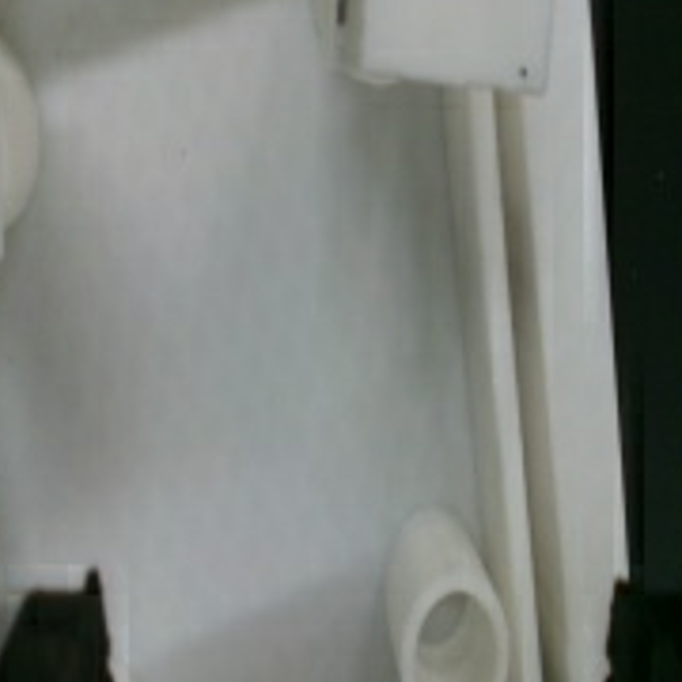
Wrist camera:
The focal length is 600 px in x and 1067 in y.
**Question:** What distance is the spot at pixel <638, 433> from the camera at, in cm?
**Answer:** 21.3

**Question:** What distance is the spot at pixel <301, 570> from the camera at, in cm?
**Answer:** 20.3

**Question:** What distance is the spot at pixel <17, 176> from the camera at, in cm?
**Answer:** 16.3

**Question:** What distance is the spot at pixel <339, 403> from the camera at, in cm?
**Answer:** 19.6

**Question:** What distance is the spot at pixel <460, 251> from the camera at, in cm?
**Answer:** 19.0

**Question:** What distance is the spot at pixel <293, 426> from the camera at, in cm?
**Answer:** 19.6

